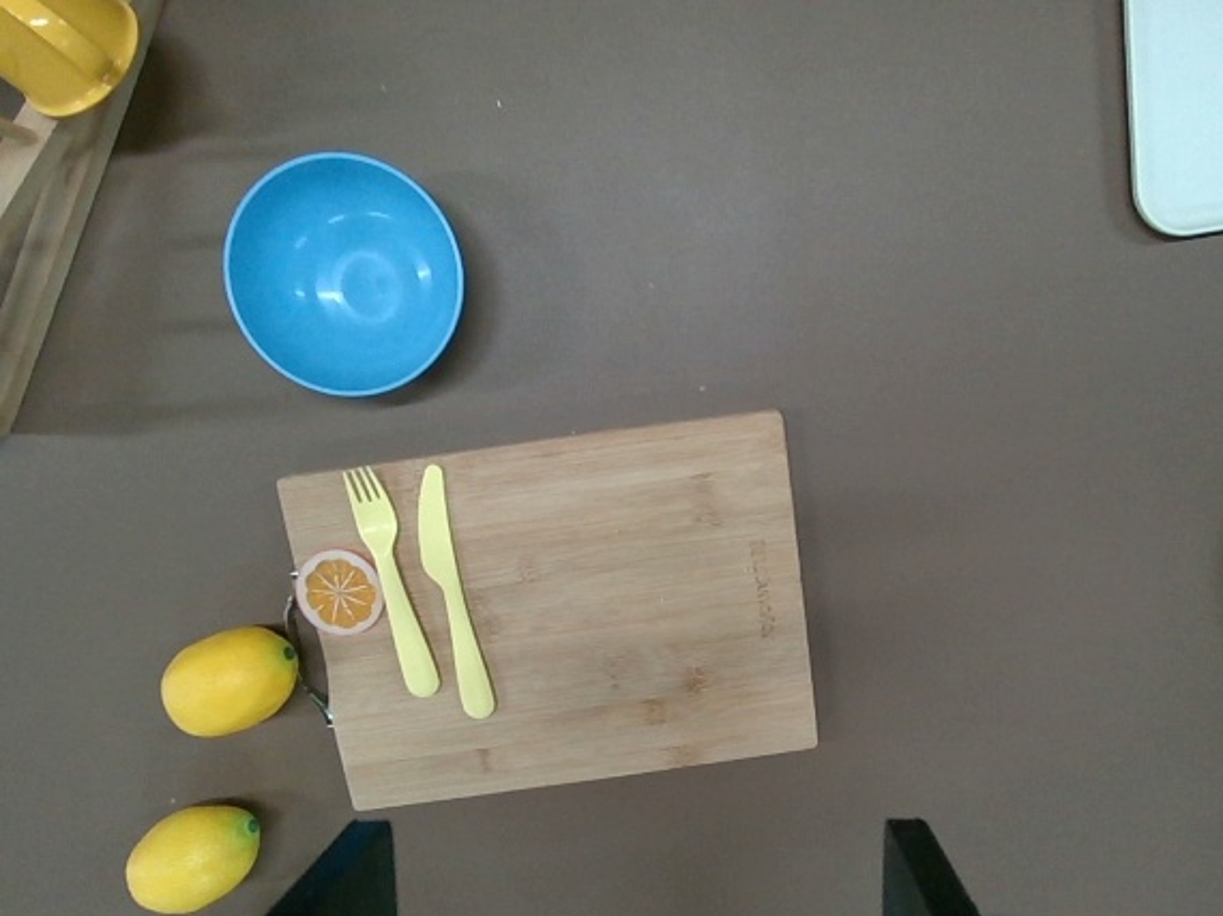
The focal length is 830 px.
> Claim one: the orange near [335, 584] is bigger than the cutting board near [627, 556]. Claim two: the cutting board near [627, 556] is bigger than the orange near [335, 584]. Which claim is false, claim two or claim one?
Claim one.
> If a list named the orange near [335, 584] as the compact one and the cutting board near [627, 556] as the bulky one, would the list contain an error?
No.
